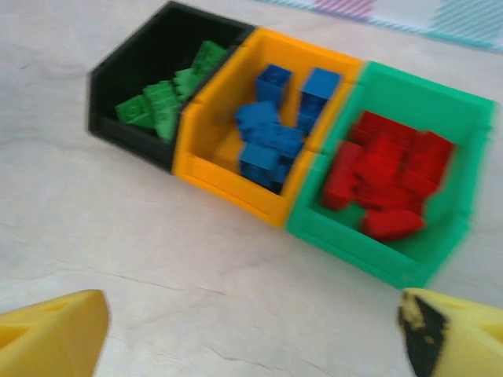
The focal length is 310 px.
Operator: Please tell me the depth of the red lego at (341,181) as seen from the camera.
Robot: Approximately 29.2 cm
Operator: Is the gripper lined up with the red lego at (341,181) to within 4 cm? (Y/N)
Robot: N
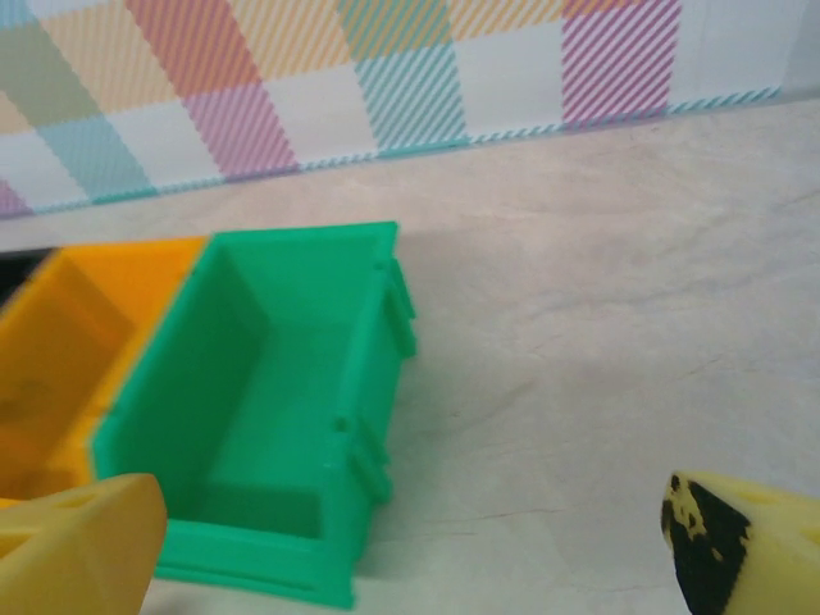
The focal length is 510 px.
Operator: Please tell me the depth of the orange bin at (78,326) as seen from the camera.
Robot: Approximately 34.4 cm
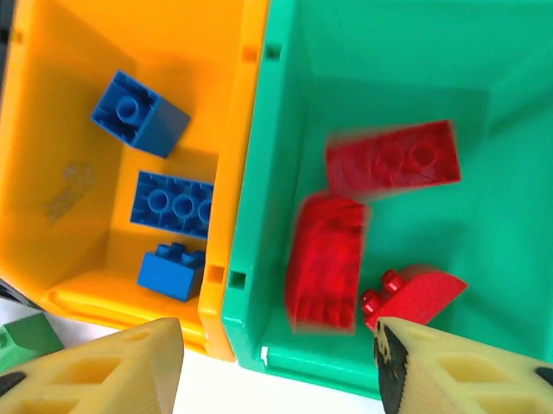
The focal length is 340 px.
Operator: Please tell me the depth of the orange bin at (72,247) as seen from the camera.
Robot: Approximately 19.8 cm
